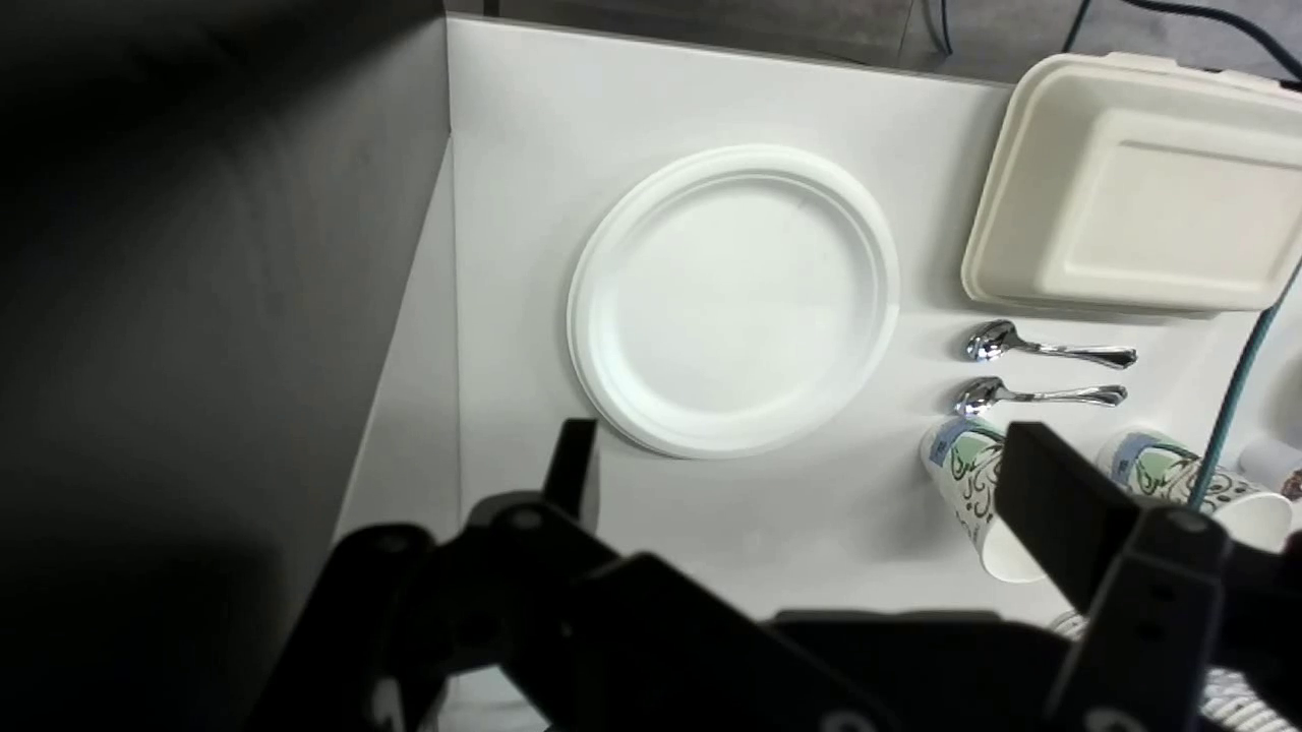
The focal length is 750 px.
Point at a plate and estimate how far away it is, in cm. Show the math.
Location: (743, 295)
Opposite edges: (569, 351), (895, 253)
Size in the image = √((895 - 569)² + (351 - 253)²) = 340 px
True size ≈ 22.2 cm
Distance from the camera = focal length × true size / size in the image = 750 × 22.2 / 340 = 49.0 cm
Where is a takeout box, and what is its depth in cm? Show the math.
Location: (1170, 203)
Opposite edges: (1129, 311), (1141, 56)
Size in the image = √((1141 - 1129)² + (311 - 56)²) = 255 px
True size ≈ 15.6 cm
Distance from the camera = focal length × true size / size in the image = 750 × 15.6 / 255 = 45.9 cm
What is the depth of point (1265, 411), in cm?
63.8
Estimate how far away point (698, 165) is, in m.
0.443
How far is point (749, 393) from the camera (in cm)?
53.3
